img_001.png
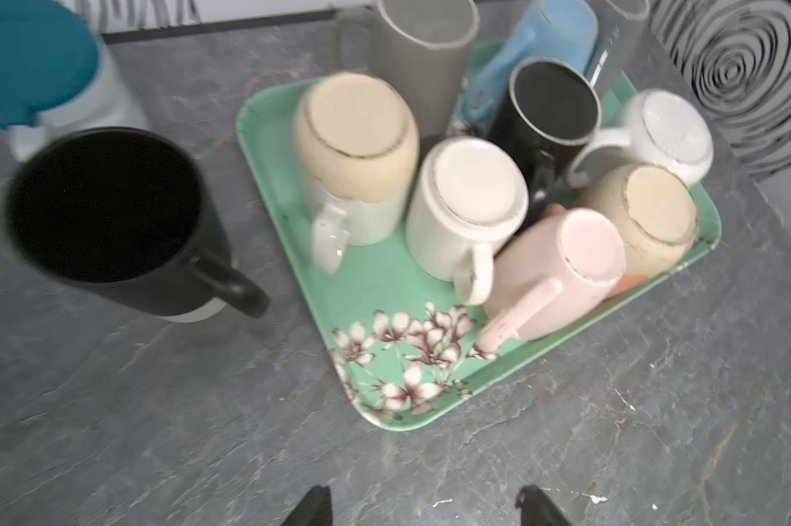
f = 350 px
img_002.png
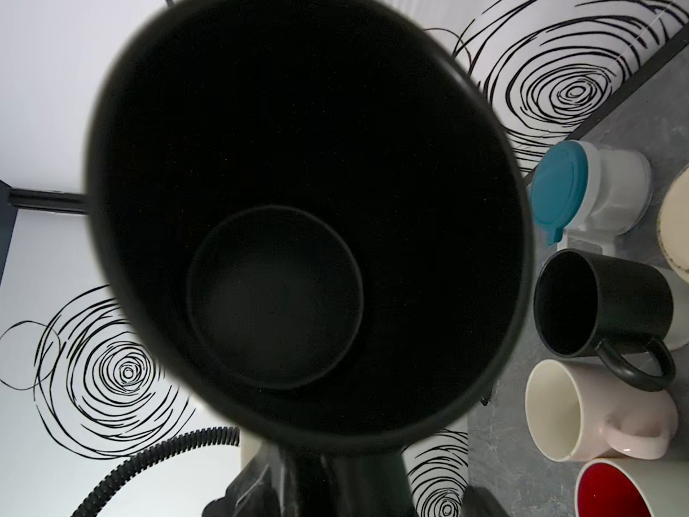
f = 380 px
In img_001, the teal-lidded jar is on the left.
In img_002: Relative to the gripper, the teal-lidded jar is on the right.
